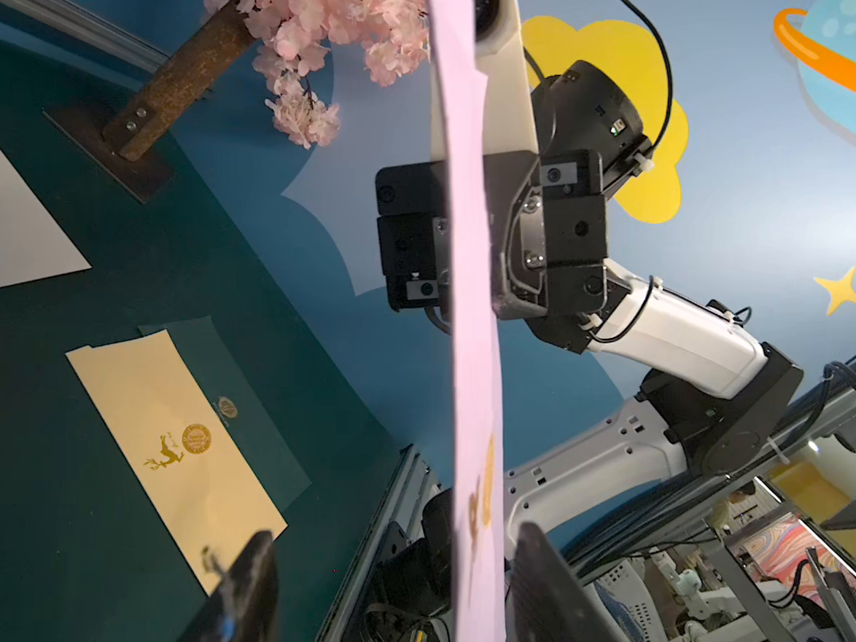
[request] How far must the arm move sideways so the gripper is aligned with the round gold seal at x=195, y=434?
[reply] 0.18 metres to the left.
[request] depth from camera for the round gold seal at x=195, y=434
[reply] 0.45 metres.
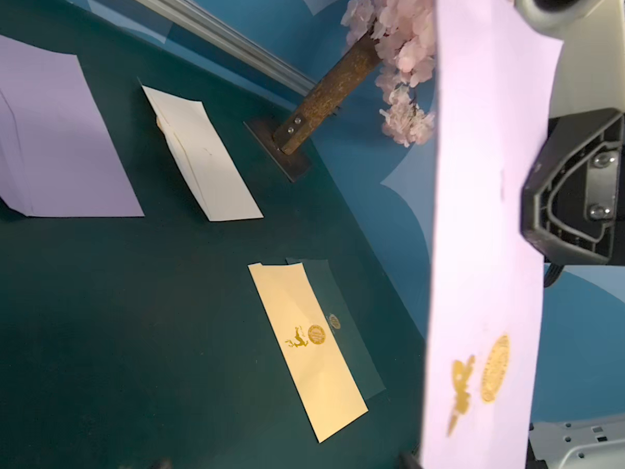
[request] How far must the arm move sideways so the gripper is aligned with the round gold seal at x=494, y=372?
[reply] 0.07 metres to the right.
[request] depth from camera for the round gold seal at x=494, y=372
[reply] 0.12 metres.
